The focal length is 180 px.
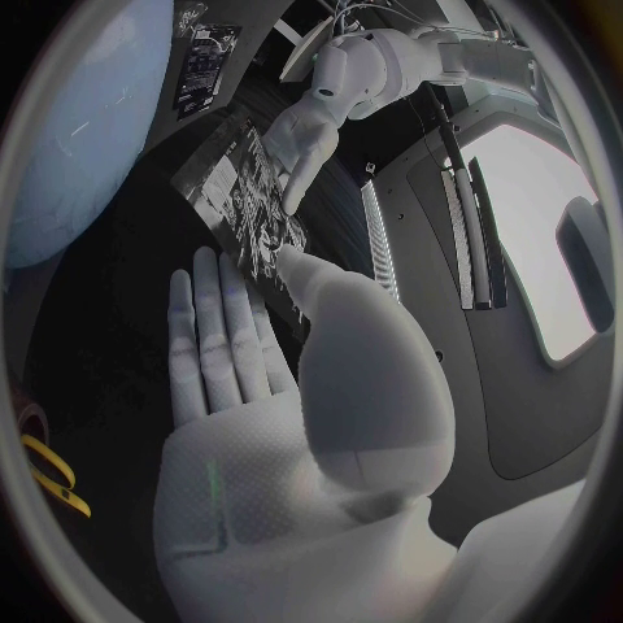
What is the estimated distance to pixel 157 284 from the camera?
1.517 ft

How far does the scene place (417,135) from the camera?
1893 millimetres

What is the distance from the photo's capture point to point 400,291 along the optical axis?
152.3 cm

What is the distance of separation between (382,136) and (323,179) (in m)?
1.48

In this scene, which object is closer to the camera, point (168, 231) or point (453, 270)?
point (168, 231)

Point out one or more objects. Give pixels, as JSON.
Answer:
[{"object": "packet", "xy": [239, 195]}]

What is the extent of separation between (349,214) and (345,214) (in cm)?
10.7

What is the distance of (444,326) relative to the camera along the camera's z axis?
111.3cm

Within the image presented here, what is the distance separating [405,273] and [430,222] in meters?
0.54

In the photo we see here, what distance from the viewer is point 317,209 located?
4.428ft

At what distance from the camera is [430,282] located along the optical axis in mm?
1304

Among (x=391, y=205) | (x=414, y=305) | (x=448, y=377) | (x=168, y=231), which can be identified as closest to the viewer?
(x=168, y=231)

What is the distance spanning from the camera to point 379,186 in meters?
2.27

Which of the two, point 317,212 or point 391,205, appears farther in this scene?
point 391,205

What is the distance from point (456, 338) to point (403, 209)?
54.47 inches

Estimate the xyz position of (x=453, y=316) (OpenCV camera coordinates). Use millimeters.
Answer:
(1138, 32, 1069)

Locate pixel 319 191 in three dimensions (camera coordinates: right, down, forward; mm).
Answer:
(124, -903, 1493)

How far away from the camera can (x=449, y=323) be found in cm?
108.2
